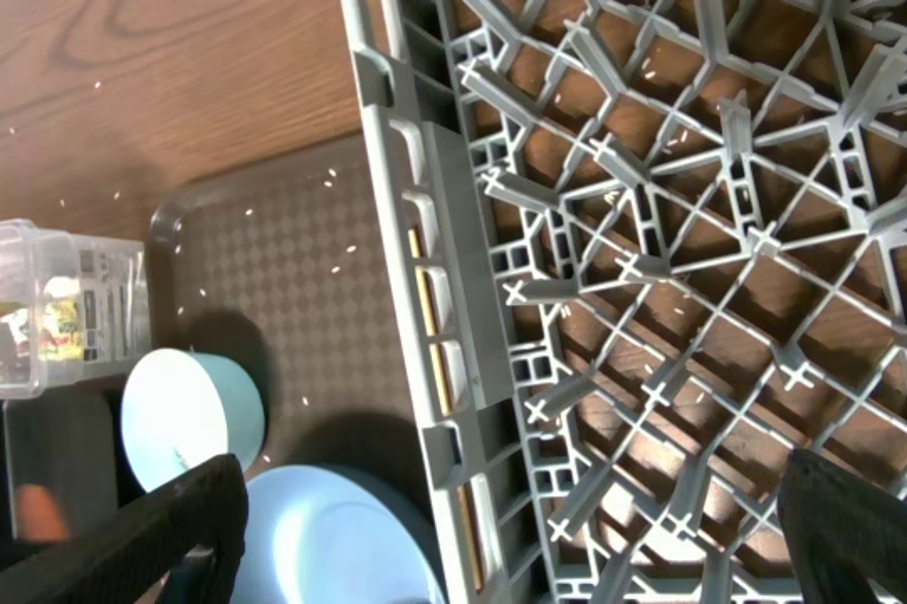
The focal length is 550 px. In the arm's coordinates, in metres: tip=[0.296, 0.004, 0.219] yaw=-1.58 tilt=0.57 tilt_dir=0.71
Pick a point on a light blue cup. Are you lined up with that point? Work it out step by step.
Light blue cup: pixel (192, 416)
Going straight down, the gripper lands at: (675, 363)
Gap right in the image ≈ -0.381 m
Gap up in the image ≈ -0.067 m
Image right, in the arm's axes = (cos(yaw), sin(yaw)) = (cos(-1.58), sin(-1.58)) = (-0.009, -1.000)
Image up, in the arm's axes = (-sin(yaw), cos(yaw)) = (1.000, -0.009)
Move = gap right × image right + gap up × image up = -0.381 × (-0.009, -1.000) + (-0.067) × (1.000, -0.009) = (-0.064, 0.382) m
New position = tip + move = (0.296, 0.004) + (-0.064, 0.382) = (0.232, 0.386) m
Length of the move = √((-0.064)² + 0.382²) = 0.387 m
Lined up (within 0.02 m)? 0.387 ≥ 0.02, so no
